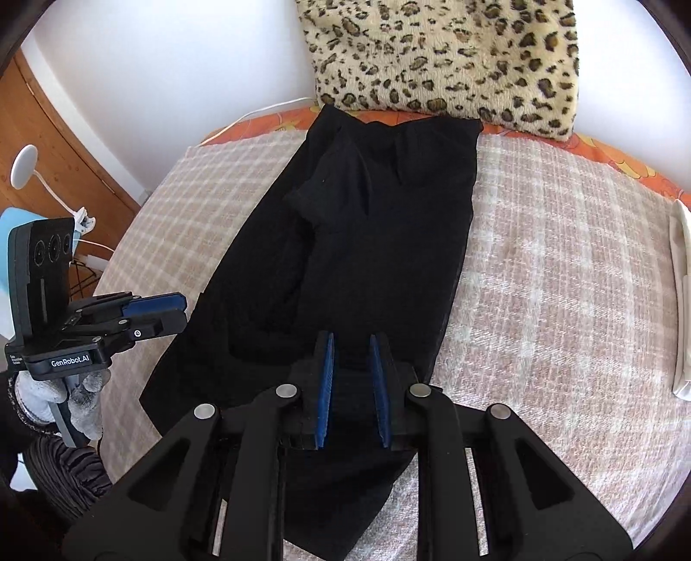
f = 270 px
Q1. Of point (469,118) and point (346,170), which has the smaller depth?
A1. Point (346,170)

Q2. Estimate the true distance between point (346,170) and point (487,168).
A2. 13.7cm

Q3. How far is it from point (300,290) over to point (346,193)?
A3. 8.8cm

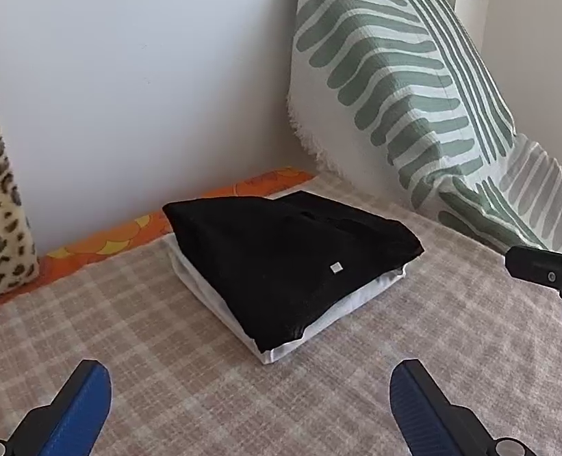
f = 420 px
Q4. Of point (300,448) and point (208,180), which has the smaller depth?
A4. Point (300,448)

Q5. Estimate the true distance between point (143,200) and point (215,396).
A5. 37.9cm

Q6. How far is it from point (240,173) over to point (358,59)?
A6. 28.6cm

